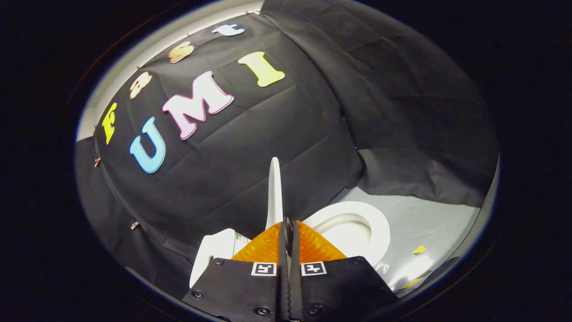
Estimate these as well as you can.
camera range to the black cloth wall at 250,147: 70.3 cm
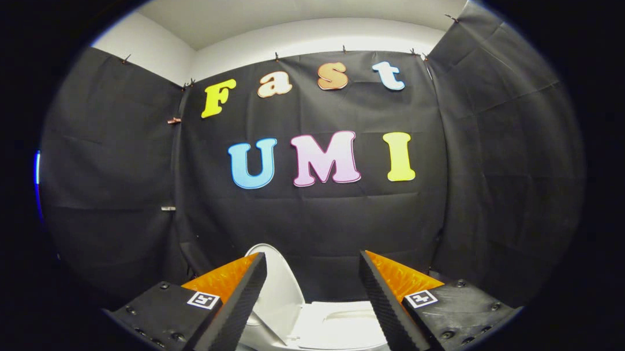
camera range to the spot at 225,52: 137.5 cm
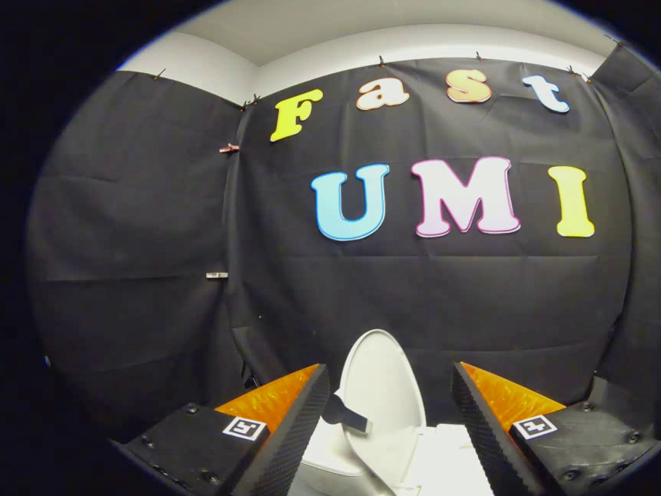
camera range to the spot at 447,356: 72.5 cm
